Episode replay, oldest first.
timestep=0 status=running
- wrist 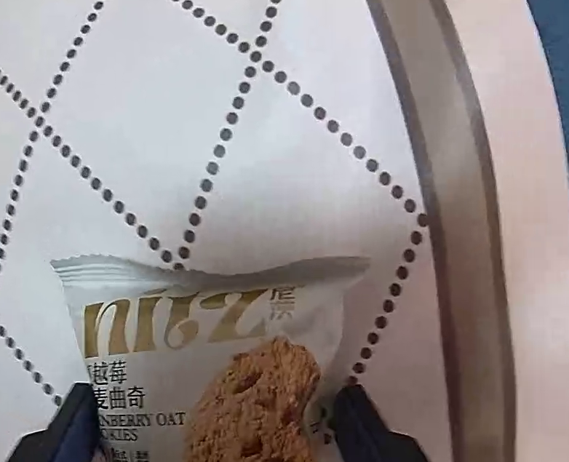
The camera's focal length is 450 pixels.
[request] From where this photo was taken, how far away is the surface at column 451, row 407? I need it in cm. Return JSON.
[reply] {"value_cm": 10.9}
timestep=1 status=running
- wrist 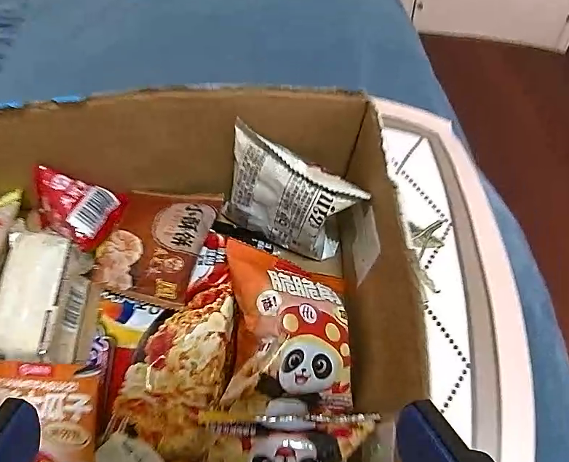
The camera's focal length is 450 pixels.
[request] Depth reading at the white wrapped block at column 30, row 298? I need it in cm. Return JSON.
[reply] {"value_cm": 24.3}
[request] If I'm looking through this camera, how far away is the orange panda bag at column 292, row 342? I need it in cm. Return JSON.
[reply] {"value_cm": 21.3}
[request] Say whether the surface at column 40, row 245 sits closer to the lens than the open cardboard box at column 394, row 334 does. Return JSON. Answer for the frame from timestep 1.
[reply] {"value": false}
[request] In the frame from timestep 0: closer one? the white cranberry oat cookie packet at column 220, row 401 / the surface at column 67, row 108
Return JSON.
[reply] {"value": "white cranberry oat cookie packet at column 220, row 401"}
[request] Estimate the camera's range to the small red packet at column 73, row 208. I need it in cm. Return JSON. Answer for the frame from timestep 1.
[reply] {"value_cm": 26.2}
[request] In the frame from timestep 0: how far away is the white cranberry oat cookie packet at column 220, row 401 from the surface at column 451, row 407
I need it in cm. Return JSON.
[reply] {"value_cm": 6.2}
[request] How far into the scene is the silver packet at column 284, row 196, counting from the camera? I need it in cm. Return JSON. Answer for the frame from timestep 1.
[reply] {"value_cm": 24.9}
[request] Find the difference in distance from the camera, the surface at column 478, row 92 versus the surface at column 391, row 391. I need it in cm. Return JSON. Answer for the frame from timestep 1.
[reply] {"value_cm": 132.8}
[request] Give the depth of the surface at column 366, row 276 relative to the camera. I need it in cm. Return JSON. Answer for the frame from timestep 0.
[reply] {"value_cm": 11.2}
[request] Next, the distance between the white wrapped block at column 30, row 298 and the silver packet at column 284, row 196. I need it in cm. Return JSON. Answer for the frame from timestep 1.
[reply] {"value_cm": 16.6}
